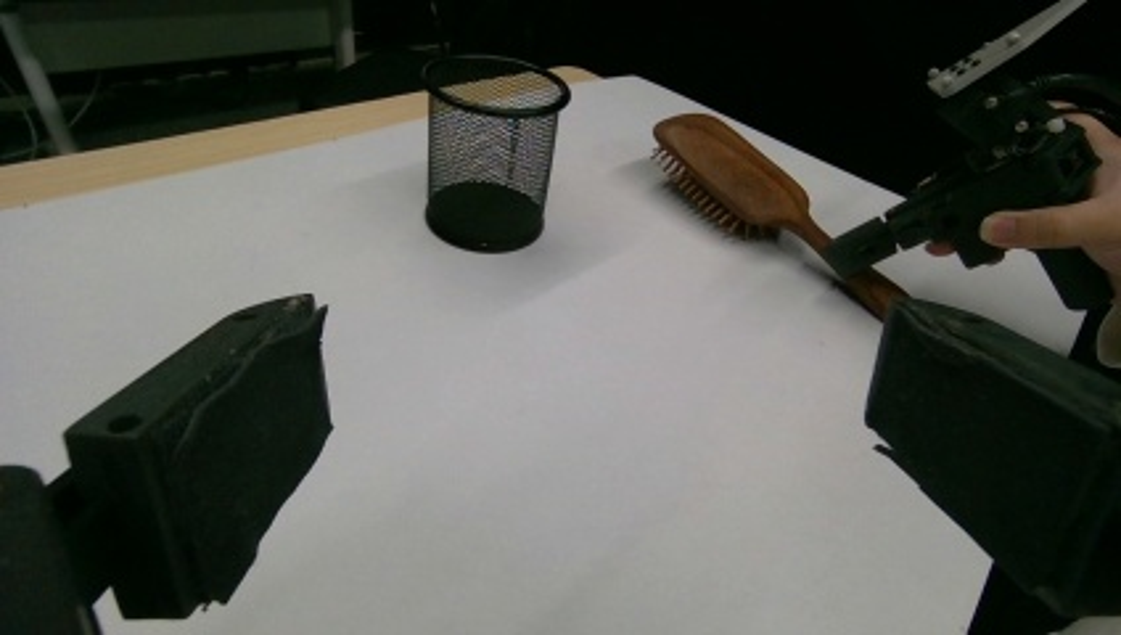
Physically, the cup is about 126 millimetres in length.
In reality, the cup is 74 millimetres wide.
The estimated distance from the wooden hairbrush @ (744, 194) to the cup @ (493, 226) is 188 millimetres.
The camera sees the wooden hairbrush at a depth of 421 millimetres.
